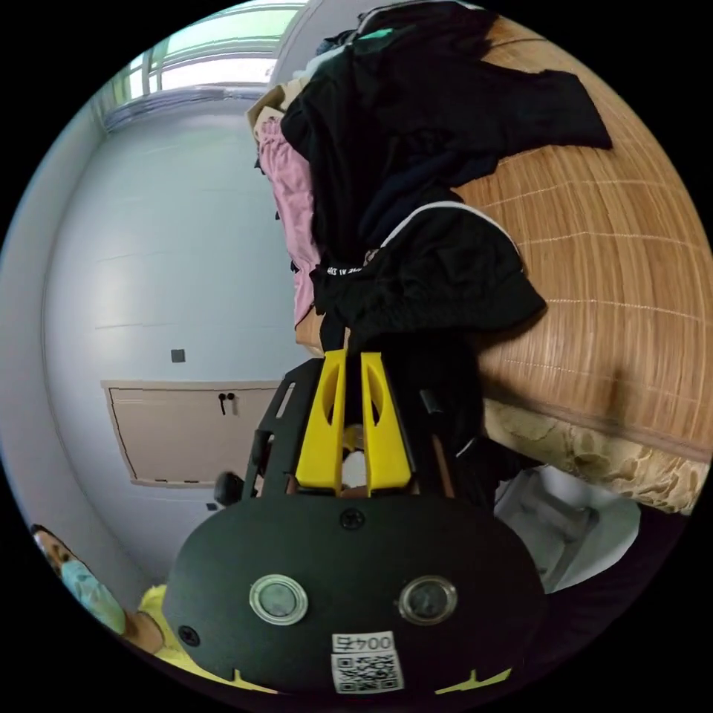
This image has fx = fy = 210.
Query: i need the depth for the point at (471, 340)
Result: about 32.0 centimetres
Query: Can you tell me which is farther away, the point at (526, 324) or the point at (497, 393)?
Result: the point at (497, 393)
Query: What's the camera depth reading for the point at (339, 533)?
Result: about 4.1 centimetres
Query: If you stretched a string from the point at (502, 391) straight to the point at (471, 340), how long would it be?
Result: about 10.0 centimetres
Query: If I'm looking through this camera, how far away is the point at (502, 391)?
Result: about 28.0 centimetres
